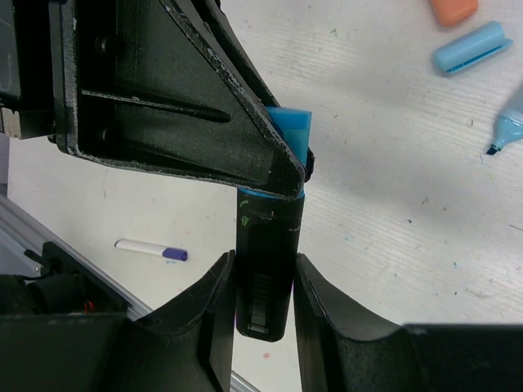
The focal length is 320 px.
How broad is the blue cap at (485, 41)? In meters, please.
0.020 meters

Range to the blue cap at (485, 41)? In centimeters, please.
20.7 centimeters

